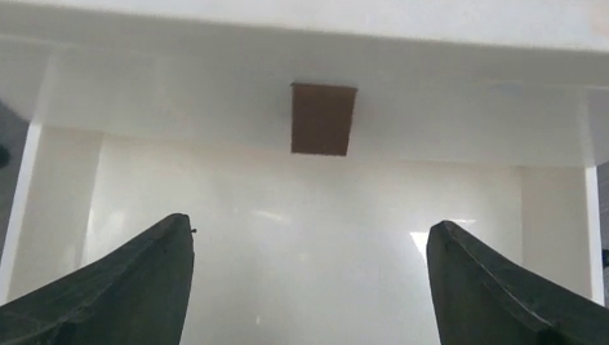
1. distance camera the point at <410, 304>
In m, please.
0.279 metres
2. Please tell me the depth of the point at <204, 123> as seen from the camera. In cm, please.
21.0 centimetres
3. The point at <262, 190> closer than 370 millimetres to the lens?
yep
